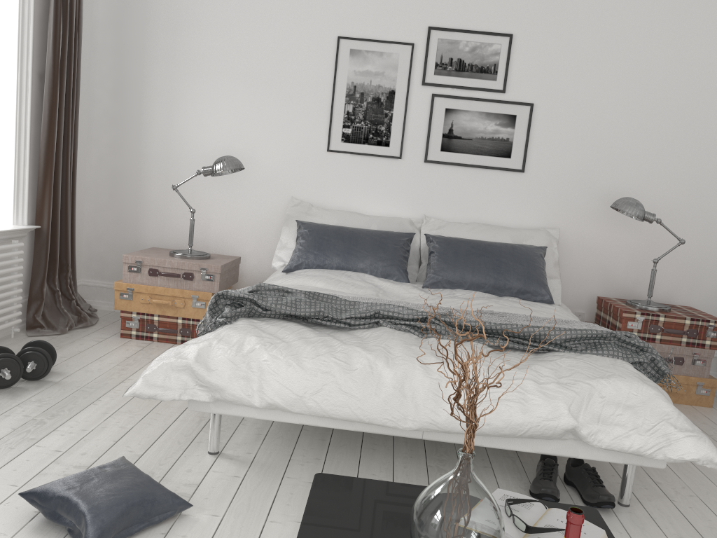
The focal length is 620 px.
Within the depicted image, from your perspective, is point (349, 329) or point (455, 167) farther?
point (455, 167)

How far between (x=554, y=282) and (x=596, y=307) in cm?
61

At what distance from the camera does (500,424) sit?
2.27 m

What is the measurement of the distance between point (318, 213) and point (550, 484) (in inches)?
98.4

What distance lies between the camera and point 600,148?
14.5 ft

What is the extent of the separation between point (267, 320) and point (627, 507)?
5.43ft

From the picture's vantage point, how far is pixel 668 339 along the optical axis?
3.86 m

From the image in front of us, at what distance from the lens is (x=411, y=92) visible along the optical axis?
4445mm

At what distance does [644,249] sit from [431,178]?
1619mm

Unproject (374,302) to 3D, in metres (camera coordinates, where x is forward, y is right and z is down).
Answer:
(3.11, 0.08, 0.17)

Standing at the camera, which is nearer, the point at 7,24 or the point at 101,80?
the point at 7,24

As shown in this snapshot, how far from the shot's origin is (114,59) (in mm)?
4543

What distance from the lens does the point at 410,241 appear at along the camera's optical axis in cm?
420

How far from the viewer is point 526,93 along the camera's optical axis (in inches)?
173

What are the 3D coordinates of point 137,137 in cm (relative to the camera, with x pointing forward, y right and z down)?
(461, -164, -97)

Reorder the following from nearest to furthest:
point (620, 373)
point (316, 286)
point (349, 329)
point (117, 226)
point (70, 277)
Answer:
1. point (620, 373)
2. point (349, 329)
3. point (316, 286)
4. point (70, 277)
5. point (117, 226)

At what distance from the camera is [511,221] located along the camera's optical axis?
4520 millimetres

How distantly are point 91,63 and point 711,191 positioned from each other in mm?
4568

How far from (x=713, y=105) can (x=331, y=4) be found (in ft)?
9.08

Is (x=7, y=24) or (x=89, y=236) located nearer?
(x=7, y=24)

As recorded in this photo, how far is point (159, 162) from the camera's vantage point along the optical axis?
4.62 metres

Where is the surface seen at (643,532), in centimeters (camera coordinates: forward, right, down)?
(229, 105, 97)

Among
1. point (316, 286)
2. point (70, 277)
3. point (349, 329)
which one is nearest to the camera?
point (349, 329)
